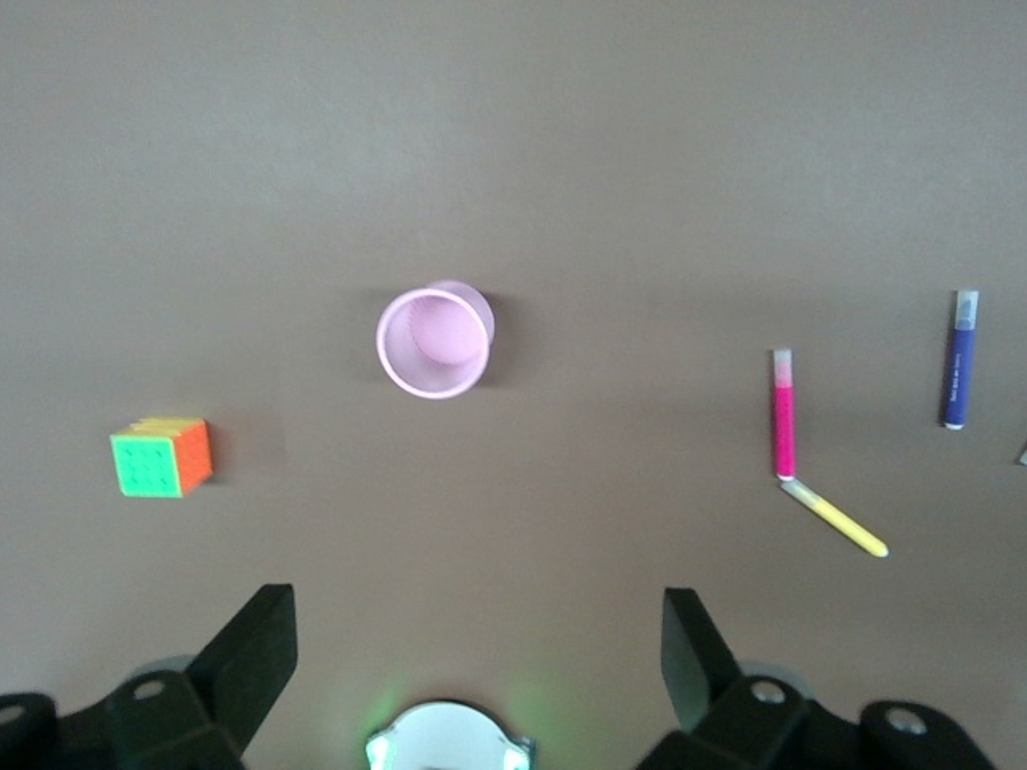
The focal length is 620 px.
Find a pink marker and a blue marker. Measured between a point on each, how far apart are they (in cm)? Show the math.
Pink marker: at (782, 356), depth ≈ 58.3 cm
Blue marker: at (960, 364), depth ≈ 56.8 cm
Gap across the image ≈ 16.0 cm
Depth gap = 58.3 - 56.8 = 1.5 cm
Distance = sqrt(gap across the image^2 + depth gap^2) = sqrt(16.0^2 + 1.5^2) = 16.1 cm
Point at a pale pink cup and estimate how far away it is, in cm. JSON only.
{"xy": [437, 329], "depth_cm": 59.5}
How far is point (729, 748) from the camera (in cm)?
8.7
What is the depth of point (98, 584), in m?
0.700
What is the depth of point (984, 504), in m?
0.614
